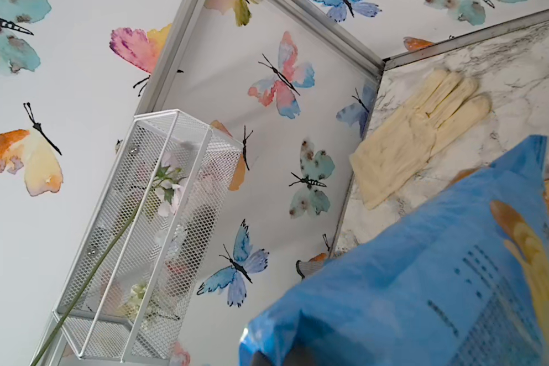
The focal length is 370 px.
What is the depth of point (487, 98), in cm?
52.6
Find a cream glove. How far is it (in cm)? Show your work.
Position in the image: (436, 116)
Endpoints: (356, 179), (474, 80)
Size in pixels = √((474 - 356)² + (179 - 80)²) = 154 px
Physical size ≈ 23.9 cm
Depth = focal length × physical size / size in pixels = 370 × 23.9 / 154 = 57.4 cm
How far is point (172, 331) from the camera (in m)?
0.425
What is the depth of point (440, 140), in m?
0.562
